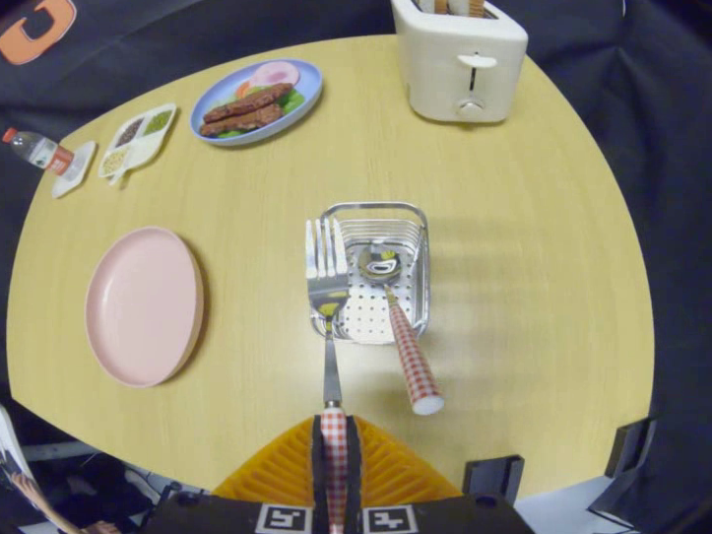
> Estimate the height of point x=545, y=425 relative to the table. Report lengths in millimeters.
0
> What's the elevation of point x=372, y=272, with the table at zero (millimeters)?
22
